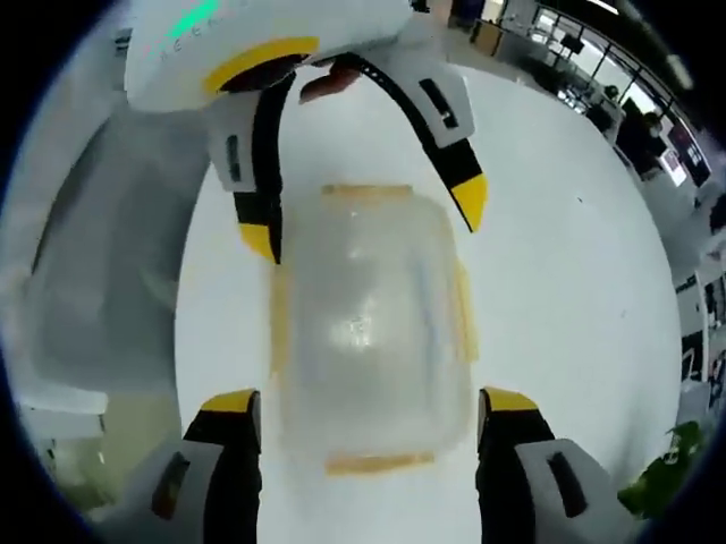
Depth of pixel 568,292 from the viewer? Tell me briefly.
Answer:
The distance from the camera to pixel 568,292 is 8.6 in.
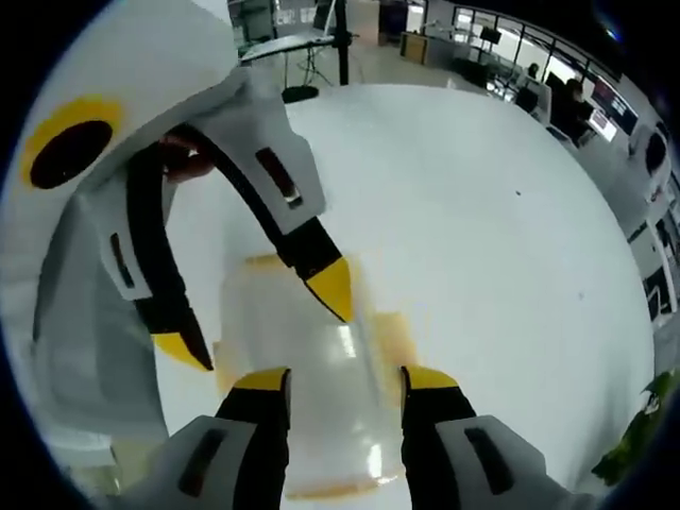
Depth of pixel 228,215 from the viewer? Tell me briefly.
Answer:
The distance from the camera to pixel 228,215 is 10.9 in.
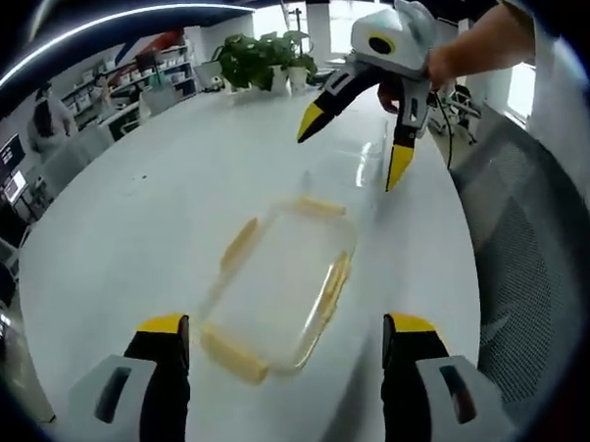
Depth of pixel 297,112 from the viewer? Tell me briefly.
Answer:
The distance from the camera to pixel 297,112 is 20.8 in.
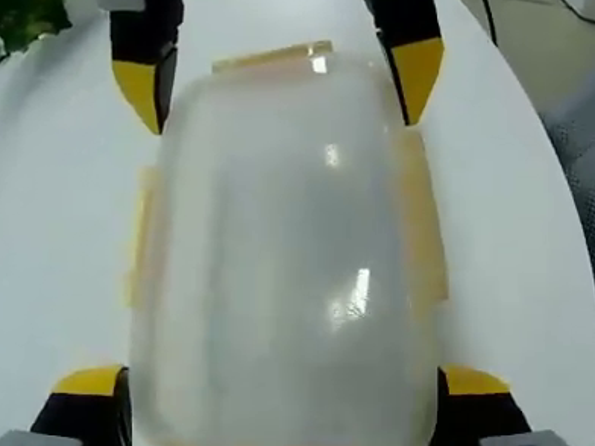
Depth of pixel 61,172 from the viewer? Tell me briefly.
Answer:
The distance from the camera to pixel 61,172 is 10.6 in.
